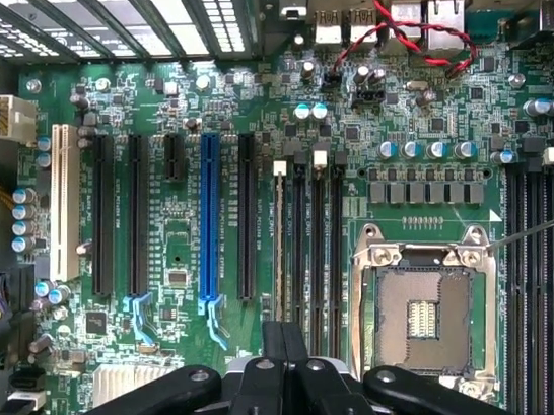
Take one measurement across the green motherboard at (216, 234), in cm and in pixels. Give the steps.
Actual size ~ 26.4 cm
Edge pixels: (35, 241), (505, 223)
Size in the image = sqrt((505 - 35)**2 + (241 - 223)**2) = 470 px
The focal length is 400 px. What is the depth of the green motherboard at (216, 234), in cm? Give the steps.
Depth = focal length * actual size / size in the image = 400 * 26.4 / 470 = 22.5 cm
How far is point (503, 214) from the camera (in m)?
0.21
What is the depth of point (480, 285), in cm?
21.3
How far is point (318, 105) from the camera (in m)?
0.21
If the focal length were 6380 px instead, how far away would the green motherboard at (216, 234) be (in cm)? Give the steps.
Depth = focal length * actual size / size in the image = 6380 * 26.4 / 470 = 358.4 cm
